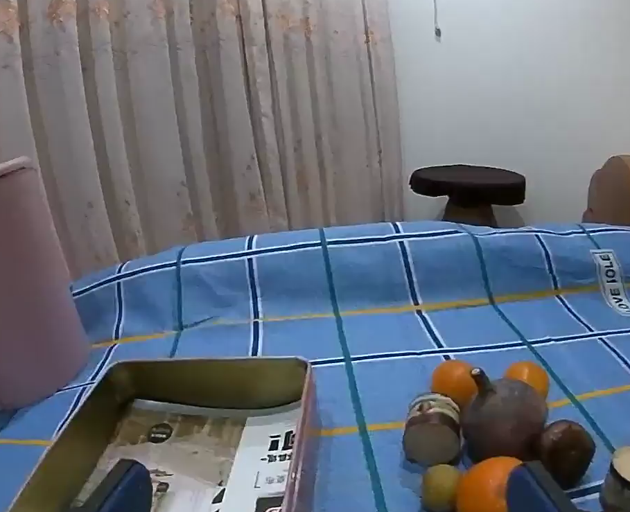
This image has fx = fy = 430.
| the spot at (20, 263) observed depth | 31 centimeters |
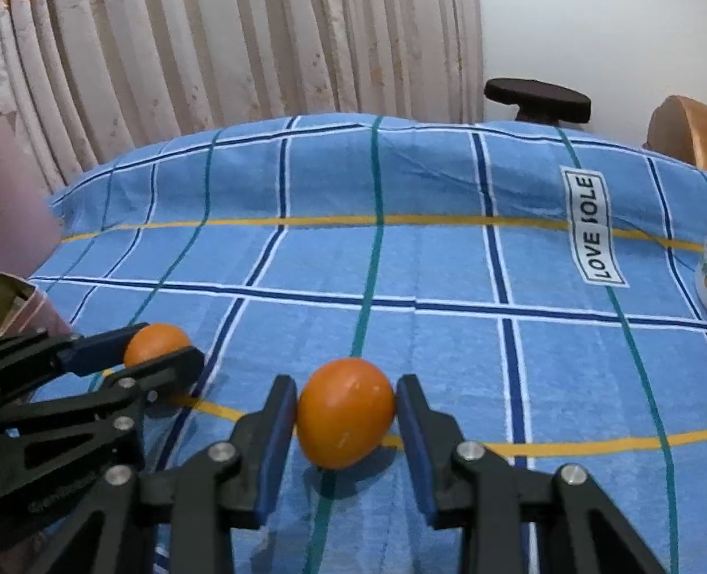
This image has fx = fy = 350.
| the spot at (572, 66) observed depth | 158 centimeters |
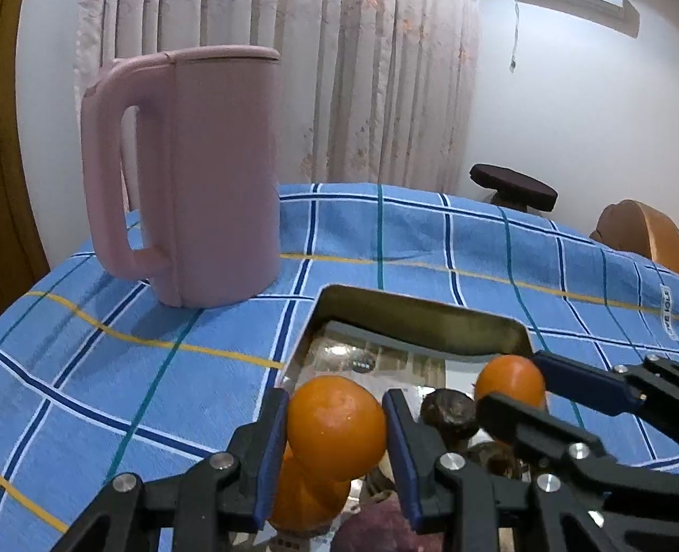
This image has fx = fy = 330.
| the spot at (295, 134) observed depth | 113 centimeters |
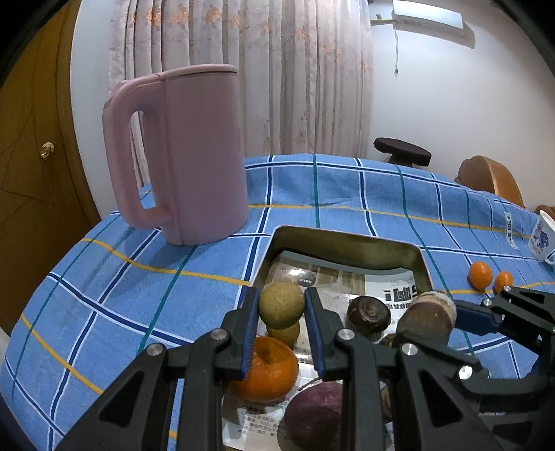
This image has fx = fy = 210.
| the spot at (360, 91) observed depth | 169 centimeters |
